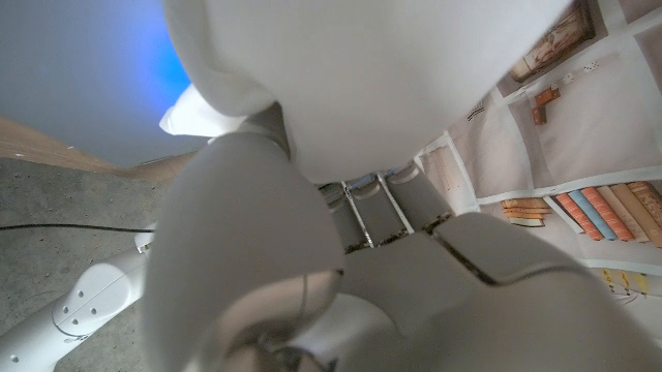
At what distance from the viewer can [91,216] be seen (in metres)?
0.59

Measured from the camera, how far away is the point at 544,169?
479 millimetres

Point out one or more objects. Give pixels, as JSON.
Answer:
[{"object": "cloth", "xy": [361, 71]}]

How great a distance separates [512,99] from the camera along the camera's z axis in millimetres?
495

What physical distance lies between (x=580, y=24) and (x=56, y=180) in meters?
1.11

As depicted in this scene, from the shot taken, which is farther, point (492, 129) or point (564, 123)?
point (492, 129)

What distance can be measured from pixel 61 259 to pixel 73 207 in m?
0.12

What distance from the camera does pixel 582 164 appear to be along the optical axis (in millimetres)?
426

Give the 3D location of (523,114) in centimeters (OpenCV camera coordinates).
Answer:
(41.6, -15.1, 48.3)

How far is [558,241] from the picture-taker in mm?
506

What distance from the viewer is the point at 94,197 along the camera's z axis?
59.4 centimetres

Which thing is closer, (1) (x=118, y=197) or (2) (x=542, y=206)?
(2) (x=542, y=206)

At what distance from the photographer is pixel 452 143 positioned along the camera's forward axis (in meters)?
0.68

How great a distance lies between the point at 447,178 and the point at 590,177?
33.1 cm

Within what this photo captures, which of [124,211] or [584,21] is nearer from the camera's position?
[584,21]

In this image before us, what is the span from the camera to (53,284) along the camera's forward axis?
55.0cm

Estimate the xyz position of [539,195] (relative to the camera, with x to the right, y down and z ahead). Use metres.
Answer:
(0.466, 0.007, 0.502)

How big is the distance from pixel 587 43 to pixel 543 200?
0.900 ft
